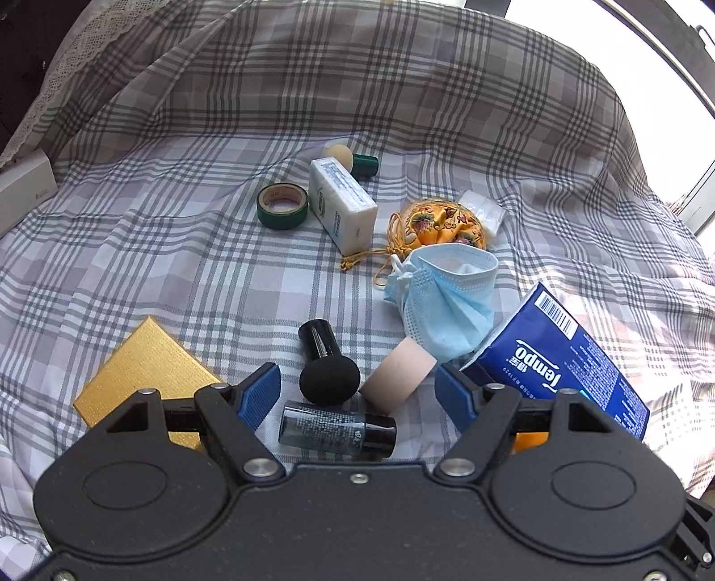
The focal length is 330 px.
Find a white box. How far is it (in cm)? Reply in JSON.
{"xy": [342, 204], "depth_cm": 25.2}
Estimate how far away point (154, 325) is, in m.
0.185
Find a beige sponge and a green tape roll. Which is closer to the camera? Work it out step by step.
Beige sponge: at (398, 376), depth ≈ 18.7 cm
Green tape roll: at (283, 206), depth ≈ 30.5 cm
Depths: 18.7 < 30.5
Answer: beige sponge
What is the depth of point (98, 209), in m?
0.268
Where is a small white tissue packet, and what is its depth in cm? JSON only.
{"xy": [485, 208], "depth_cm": 31.4}
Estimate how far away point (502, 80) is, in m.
0.331
